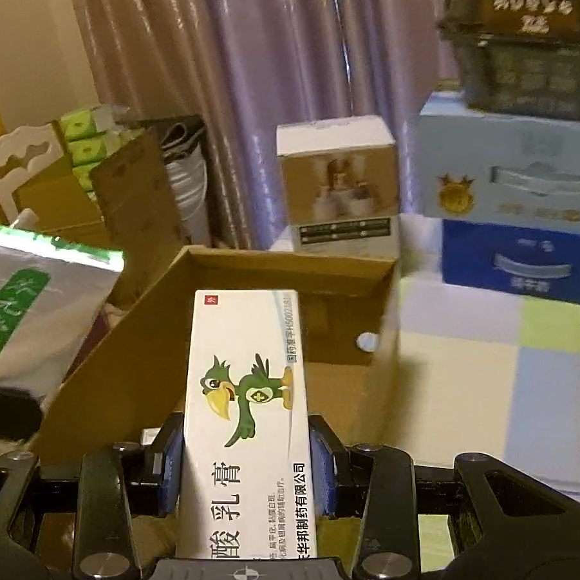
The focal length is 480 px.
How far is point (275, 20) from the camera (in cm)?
135.7
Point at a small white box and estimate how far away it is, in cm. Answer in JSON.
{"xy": [248, 494], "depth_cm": 11.8}
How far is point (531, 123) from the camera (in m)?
0.400
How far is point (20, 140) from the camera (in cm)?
131.0
